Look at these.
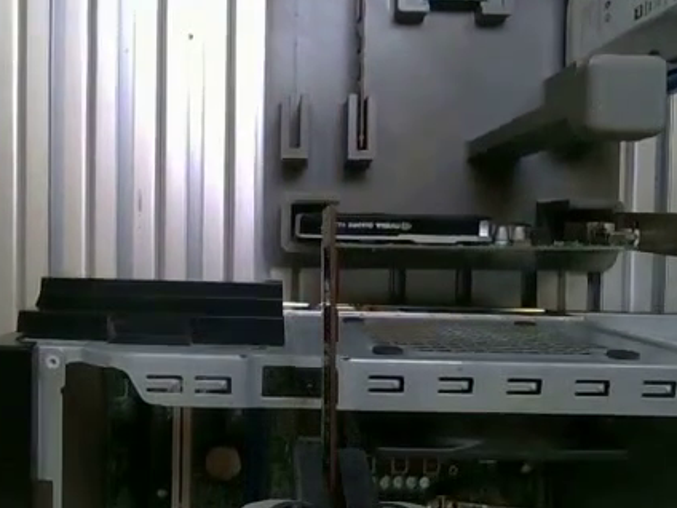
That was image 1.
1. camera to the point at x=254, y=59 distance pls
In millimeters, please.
Around 359 millimetres
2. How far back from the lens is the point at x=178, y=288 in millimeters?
Around 223 millimetres
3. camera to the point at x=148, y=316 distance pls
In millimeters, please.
Around 209 millimetres
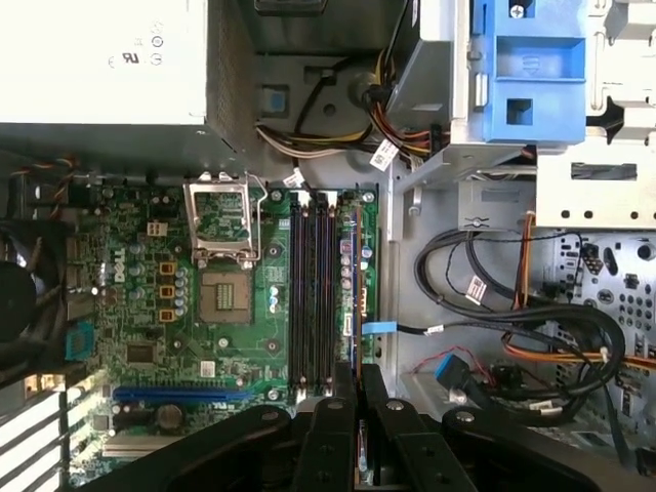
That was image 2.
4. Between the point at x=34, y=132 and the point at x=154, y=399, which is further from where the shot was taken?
The point at x=154, y=399
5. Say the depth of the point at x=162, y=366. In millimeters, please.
Around 320 millimetres
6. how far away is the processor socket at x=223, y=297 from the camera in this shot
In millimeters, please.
Around 317 millimetres
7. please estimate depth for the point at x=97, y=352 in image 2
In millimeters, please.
Around 319 millimetres
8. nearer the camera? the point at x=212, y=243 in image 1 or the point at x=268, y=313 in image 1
The point at x=268, y=313 in image 1
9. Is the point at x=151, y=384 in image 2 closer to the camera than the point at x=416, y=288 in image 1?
Yep
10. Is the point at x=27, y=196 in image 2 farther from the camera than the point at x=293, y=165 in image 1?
Nope
